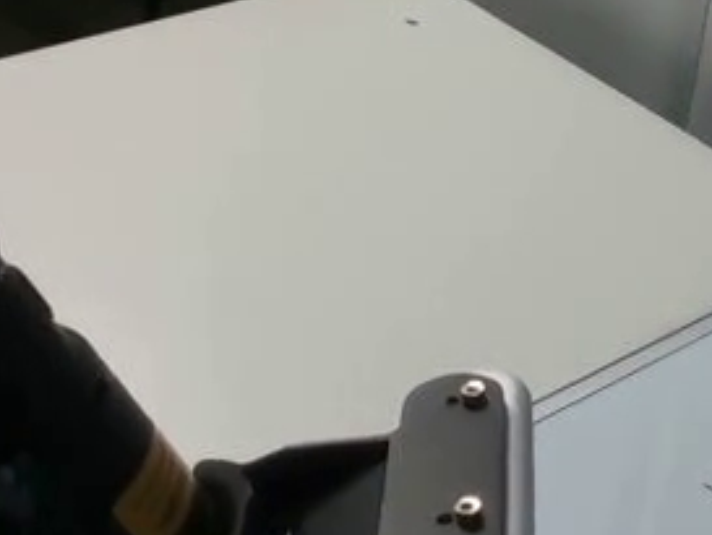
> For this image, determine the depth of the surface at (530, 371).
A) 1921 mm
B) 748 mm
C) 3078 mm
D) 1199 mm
B
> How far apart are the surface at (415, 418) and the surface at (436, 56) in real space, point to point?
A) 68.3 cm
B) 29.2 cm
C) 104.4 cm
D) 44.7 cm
A
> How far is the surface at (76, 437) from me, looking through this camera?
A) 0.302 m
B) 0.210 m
A
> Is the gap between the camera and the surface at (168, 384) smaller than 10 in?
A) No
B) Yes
A
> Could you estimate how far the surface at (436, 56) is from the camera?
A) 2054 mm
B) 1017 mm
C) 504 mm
B
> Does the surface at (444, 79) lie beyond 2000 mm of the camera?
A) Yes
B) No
B
